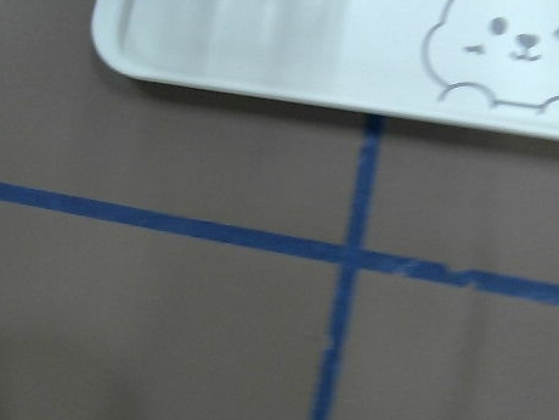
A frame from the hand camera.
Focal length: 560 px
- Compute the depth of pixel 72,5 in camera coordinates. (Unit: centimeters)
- 32.8 cm.
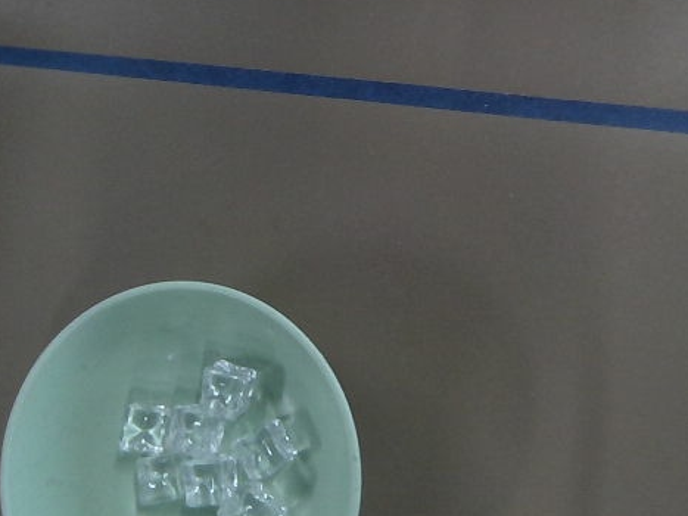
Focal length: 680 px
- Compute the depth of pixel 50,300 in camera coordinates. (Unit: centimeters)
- 32.4 cm.
